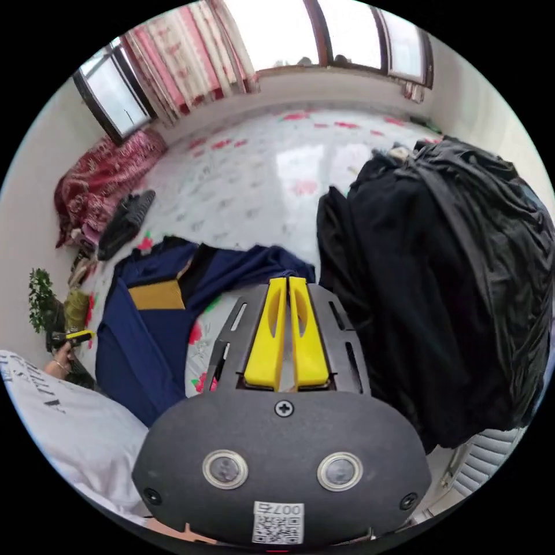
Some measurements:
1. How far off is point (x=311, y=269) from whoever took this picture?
~37.7 cm
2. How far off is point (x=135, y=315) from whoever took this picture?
~46.6 cm
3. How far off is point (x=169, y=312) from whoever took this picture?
~44.1 cm
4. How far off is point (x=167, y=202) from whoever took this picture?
~72.5 cm
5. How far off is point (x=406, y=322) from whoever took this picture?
~23.7 cm
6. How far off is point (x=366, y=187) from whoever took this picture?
~42.4 cm
